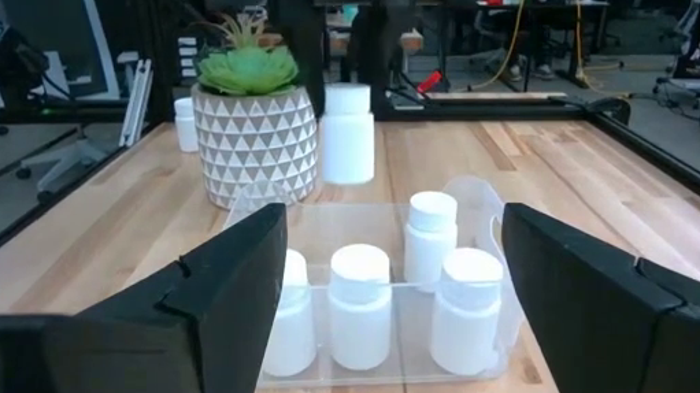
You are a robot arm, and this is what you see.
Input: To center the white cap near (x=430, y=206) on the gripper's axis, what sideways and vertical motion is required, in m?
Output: 0.038 m right, 0.097 m down
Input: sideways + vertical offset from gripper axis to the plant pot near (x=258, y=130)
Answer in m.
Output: 0.115 m left, 0.077 m down
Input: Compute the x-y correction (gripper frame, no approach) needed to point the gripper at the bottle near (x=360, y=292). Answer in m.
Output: 0.013 m left, 0.104 m down
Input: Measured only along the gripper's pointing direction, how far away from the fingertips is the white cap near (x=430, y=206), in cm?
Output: 20.1 cm
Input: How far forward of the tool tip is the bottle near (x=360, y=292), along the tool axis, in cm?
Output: 11.0 cm
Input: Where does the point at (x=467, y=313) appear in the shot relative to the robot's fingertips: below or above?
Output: below
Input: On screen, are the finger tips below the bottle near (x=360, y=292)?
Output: no
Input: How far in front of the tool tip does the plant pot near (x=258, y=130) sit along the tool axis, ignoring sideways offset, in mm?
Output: 322 mm
